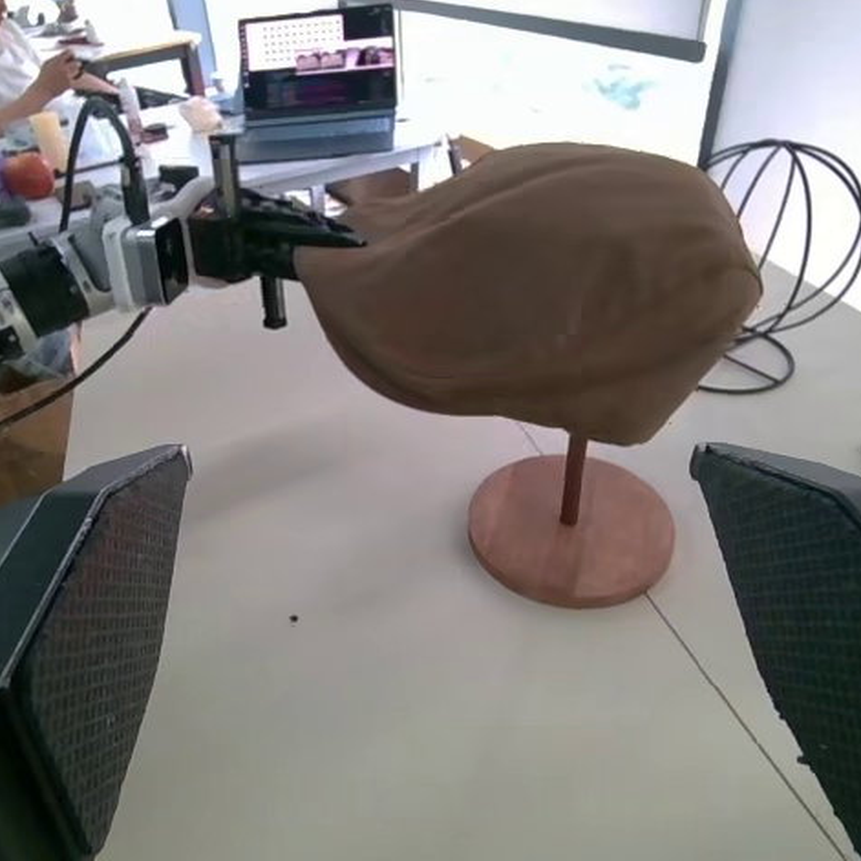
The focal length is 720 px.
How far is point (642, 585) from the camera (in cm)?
47.2
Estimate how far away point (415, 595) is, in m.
0.494
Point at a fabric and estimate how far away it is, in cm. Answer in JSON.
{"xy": [563, 286], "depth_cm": 35.9}
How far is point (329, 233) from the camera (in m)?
0.425
